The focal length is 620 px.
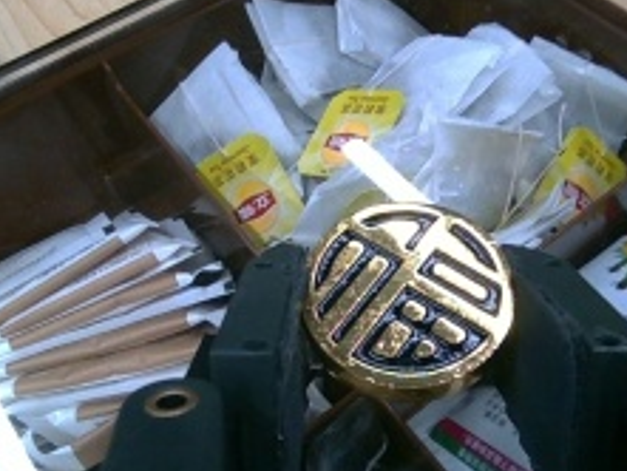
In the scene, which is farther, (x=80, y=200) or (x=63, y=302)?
(x=80, y=200)

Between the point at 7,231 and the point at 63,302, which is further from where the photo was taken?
the point at 7,231

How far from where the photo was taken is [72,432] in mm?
129

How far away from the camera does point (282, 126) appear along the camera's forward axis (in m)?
0.189

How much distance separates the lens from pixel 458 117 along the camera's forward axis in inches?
6.64

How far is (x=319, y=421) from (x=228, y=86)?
0.110m

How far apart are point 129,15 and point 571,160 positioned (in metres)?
0.139

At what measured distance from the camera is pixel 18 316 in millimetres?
159

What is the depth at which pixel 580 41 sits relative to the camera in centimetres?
18.6

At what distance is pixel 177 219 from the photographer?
0.180 meters

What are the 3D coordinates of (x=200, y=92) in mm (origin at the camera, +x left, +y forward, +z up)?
(35, 196, 45)

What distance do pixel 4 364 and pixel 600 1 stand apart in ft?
0.618

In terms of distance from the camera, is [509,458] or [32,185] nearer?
[509,458]

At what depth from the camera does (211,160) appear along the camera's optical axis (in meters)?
0.187

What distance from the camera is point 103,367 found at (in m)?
0.142

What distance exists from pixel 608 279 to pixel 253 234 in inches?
3.96

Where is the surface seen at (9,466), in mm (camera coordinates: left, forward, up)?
(62, 128, -47)

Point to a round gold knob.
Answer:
(409, 302)
